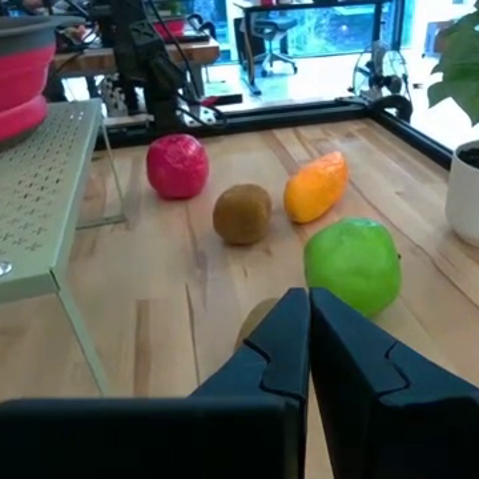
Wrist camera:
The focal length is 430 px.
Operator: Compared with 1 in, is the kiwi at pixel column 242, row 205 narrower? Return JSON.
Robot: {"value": false}
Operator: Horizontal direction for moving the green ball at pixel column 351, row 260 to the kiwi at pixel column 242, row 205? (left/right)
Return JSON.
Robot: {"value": "left"}
